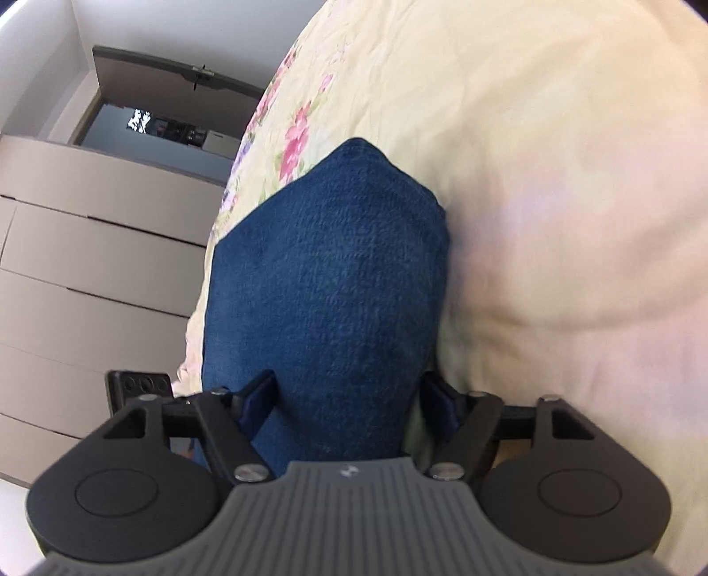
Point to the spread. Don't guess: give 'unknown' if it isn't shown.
(553, 199)
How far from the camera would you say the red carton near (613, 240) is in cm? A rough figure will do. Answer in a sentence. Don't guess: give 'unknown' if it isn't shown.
unknown
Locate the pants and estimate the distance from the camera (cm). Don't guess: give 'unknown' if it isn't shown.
(336, 288), 11 centimeters
